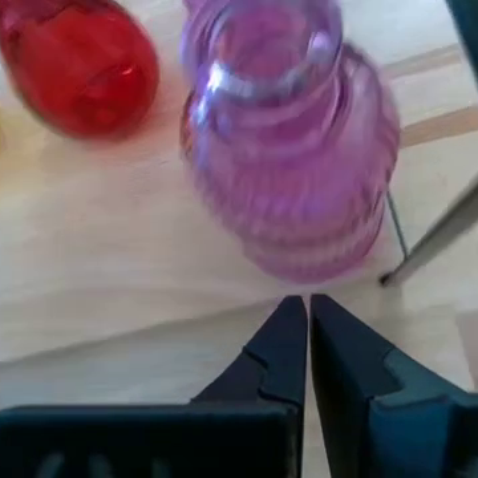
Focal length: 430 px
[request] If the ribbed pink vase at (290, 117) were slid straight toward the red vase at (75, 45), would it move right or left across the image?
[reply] left
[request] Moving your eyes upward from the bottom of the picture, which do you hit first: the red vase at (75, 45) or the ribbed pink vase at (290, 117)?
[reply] the ribbed pink vase
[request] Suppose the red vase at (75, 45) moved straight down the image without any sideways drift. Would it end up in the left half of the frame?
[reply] yes
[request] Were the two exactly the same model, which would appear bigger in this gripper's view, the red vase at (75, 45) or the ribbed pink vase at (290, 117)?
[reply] the ribbed pink vase
